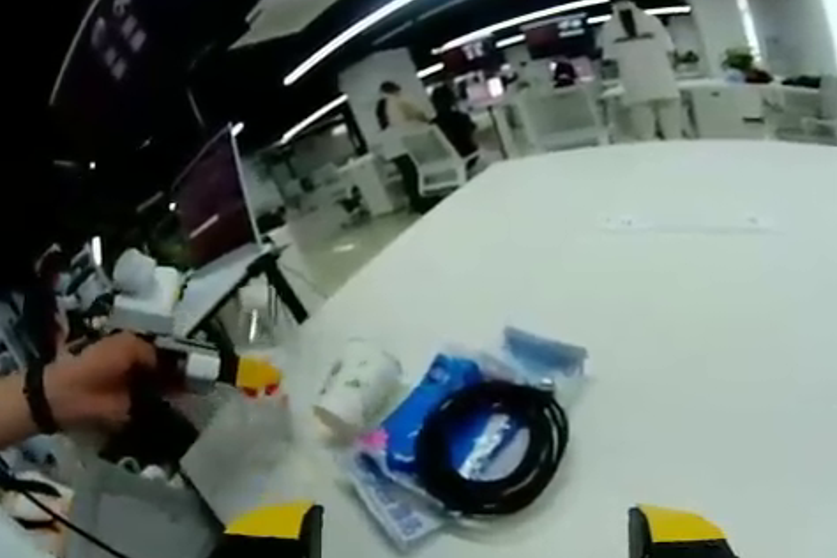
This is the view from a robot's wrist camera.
Q1. How wide must the gripper open to fit around the white cup at (364, 377)? Measure in inches.
A1. 2.4

